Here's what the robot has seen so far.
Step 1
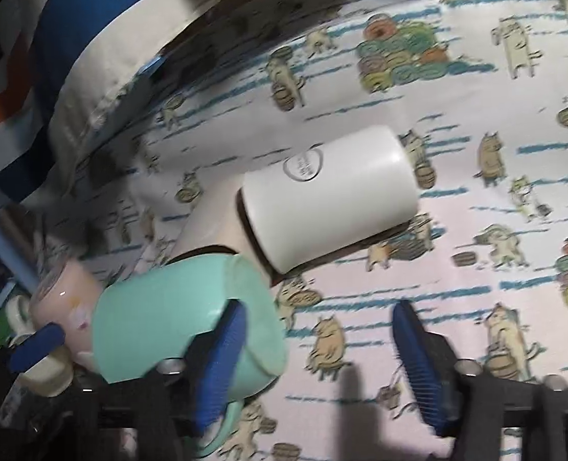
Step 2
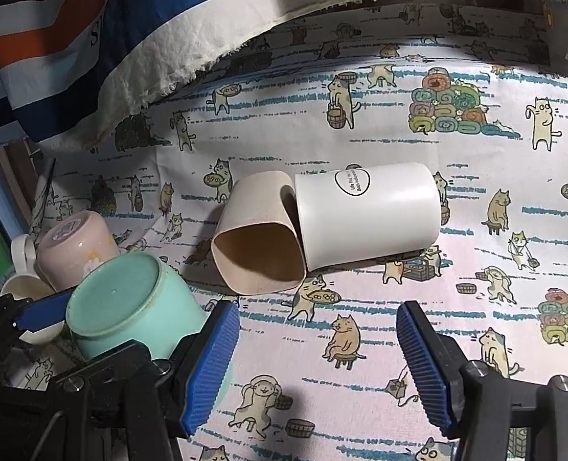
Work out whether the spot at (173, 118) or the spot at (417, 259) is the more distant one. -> The spot at (173, 118)
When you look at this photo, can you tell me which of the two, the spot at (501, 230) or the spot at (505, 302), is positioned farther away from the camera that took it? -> The spot at (501, 230)
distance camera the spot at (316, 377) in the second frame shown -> About 18.3 centimetres
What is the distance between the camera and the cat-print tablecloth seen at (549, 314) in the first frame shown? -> About 12.1 centimetres
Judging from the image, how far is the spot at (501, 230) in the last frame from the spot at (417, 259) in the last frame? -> About 9.5 centimetres
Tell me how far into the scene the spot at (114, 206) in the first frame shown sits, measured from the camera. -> About 40.1 centimetres
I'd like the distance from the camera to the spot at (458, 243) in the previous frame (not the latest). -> About 18.8 centimetres
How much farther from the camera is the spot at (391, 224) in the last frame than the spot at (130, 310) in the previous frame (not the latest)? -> 8.5 centimetres
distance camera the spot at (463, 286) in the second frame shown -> About 21.3 centimetres
